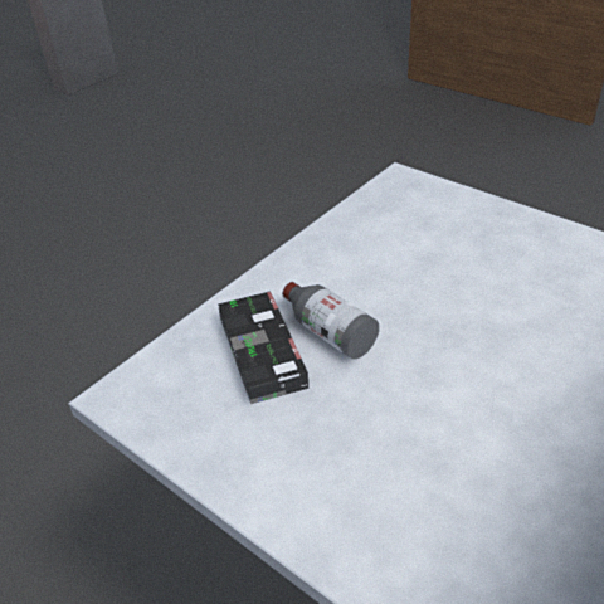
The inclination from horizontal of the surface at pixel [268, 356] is 0°.
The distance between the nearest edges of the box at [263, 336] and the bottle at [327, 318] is 1.5 cm.
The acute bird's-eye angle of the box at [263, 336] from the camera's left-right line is 72°.
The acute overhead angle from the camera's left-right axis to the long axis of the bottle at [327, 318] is 47°.
